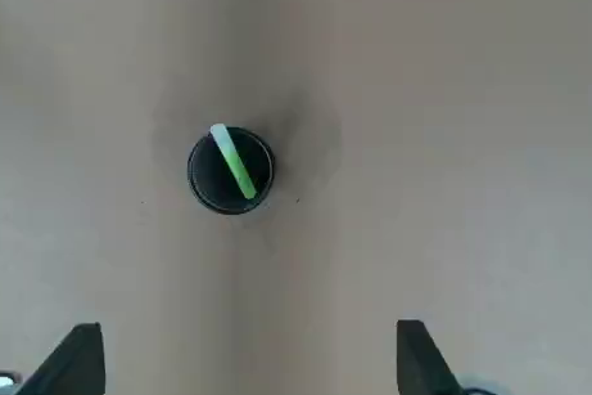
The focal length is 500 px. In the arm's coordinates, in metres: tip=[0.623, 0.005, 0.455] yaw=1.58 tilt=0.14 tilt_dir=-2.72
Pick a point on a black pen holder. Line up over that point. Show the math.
Black pen holder: at (212, 182)
Spot straight below the gripper: (297, 198)
Error right in the image ≈ -0.086 m
Error up in the image ≈ 0.025 m
Image right, in the arm's axes = (cos(yaw), sin(yaw)) = (cos(1.58), sin(1.58)) = (-0.009, 1.000)
Image up, in the arm's axes = (-sin(yaw), cos(yaw)) = (-1.000, -0.009)
Move = error right × image right + error up × image up = -0.086 × (-0.009, 1.000) + 0.025 × (-1.000, -0.009) = (-0.024, -0.086) m
Goal = tip + move = (0.623, 0.005) + (-0.024, -0.086) = (0.599, -0.081) m
Distance to move = √((-0.024)² + (-0.086)²) = 0.089 m
Lined up already (within 0.02 m)? 0.089 ≥ 0.02, so no
